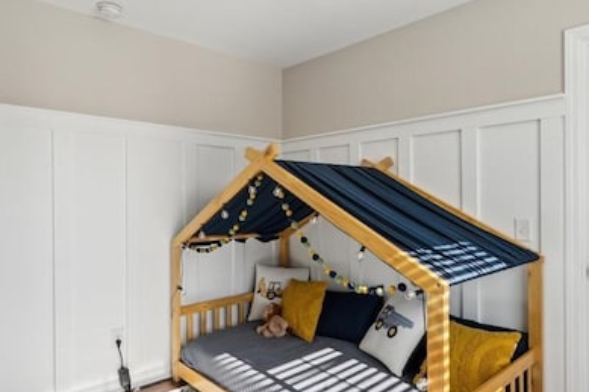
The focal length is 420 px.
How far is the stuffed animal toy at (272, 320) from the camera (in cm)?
293.8
